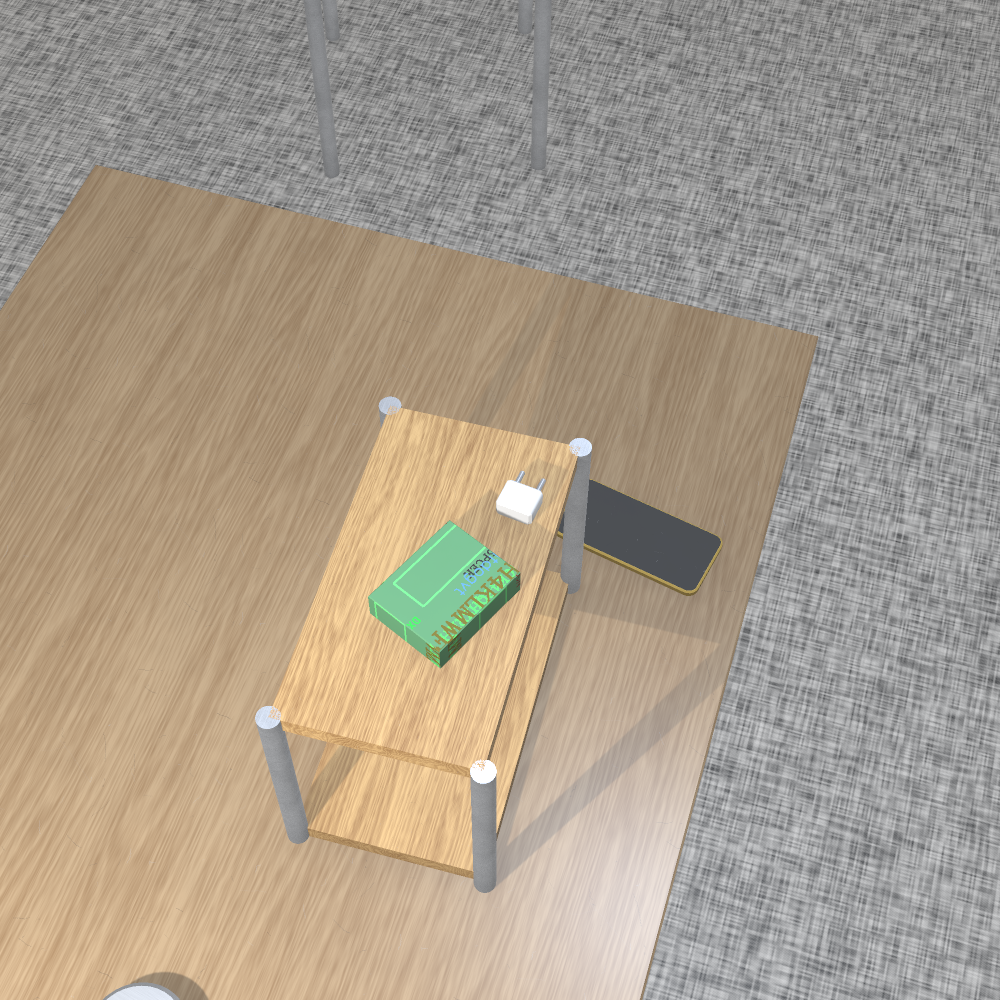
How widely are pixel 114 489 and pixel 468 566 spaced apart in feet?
1.68

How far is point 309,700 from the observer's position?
1.21 m

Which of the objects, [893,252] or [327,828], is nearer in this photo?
[327,828]

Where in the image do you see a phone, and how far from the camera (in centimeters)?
(647,539), 155.6 centimeters

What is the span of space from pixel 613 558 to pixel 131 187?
0.75 meters

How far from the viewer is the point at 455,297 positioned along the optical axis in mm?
1744

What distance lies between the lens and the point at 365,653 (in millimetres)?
1234

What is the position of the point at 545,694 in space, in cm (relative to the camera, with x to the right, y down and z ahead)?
(4.2, 18.1, 146.8)

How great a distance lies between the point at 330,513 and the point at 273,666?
0.586 feet

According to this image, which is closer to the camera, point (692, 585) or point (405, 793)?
point (405, 793)

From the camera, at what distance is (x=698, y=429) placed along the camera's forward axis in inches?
64.66

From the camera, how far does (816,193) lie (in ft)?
9.43

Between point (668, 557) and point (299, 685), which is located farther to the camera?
point (668, 557)

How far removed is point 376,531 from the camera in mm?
1298

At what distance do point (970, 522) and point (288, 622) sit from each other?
4.409ft

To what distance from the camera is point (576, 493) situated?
1388 mm

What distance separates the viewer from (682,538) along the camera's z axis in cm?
155.6

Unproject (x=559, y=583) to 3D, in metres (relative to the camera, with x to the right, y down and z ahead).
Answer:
(0.057, 0.080, 1.516)
